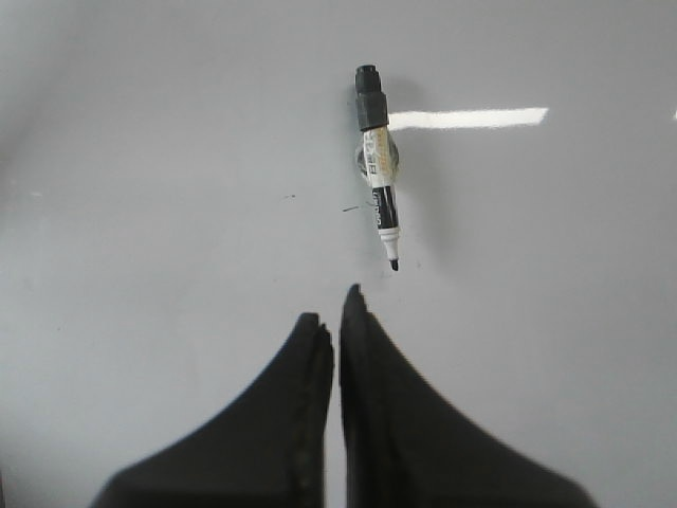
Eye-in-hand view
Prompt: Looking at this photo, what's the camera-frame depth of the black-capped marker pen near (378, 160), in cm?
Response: 34.2 centimeters

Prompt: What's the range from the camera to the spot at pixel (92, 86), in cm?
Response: 35.3 centimeters

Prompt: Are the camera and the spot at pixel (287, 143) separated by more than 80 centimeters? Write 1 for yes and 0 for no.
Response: 0

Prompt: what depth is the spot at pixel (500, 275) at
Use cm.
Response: 38.2 centimeters

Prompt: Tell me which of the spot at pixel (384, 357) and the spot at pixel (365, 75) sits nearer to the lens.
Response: The spot at pixel (384, 357)

